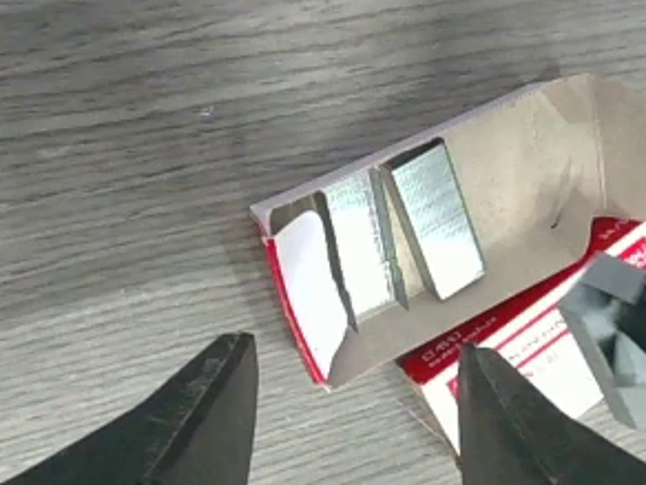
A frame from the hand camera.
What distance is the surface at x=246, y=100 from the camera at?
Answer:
Around 16.1 cm.
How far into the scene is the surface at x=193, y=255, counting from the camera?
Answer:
Around 16.8 cm.
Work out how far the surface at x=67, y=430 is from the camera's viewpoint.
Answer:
Around 17.1 cm.
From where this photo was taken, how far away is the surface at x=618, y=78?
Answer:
Around 19.5 cm.
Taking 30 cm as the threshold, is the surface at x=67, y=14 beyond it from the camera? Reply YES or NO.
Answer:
NO.
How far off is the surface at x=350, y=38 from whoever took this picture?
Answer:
Around 16.4 cm.
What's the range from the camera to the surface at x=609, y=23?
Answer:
Around 18.9 cm.
